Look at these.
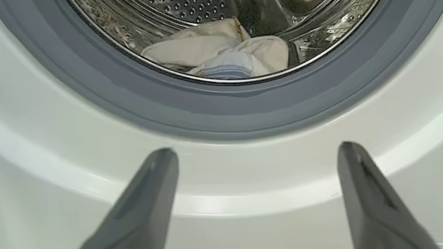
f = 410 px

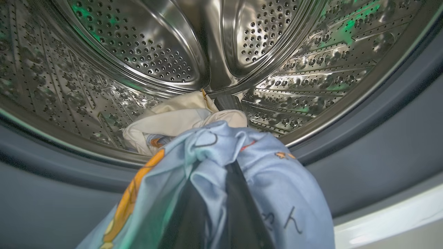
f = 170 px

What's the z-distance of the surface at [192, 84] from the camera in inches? 17.7
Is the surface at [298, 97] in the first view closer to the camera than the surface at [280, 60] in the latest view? yes
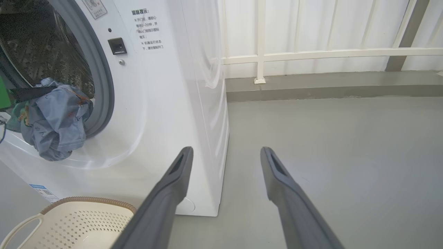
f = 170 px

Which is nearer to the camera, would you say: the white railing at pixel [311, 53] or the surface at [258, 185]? surface at [258, 185]
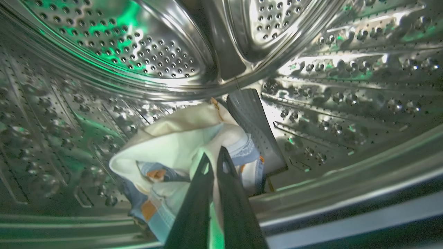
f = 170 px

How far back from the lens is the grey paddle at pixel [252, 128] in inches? 10.2
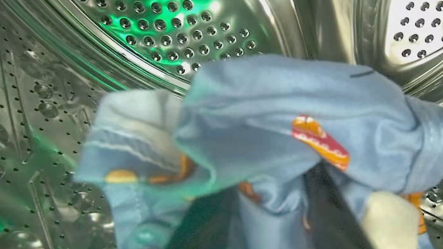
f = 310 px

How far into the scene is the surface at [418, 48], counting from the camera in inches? 11.1
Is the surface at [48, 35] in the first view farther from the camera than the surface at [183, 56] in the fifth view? no
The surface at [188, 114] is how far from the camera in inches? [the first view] 13.0
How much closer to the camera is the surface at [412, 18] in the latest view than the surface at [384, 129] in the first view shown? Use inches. 2.6
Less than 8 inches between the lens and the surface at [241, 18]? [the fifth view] no
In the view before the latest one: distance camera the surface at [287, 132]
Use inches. 10.9
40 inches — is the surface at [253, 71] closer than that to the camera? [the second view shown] yes
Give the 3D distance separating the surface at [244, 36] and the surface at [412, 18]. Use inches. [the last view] 6.5
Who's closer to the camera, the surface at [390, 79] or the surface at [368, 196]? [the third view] surface at [368, 196]
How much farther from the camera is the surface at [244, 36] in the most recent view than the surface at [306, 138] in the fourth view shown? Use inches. 2.0
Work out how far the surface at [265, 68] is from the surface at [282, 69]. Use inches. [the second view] 1.7
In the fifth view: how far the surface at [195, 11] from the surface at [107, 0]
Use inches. 3.0
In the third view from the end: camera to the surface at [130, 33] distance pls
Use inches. 7.9
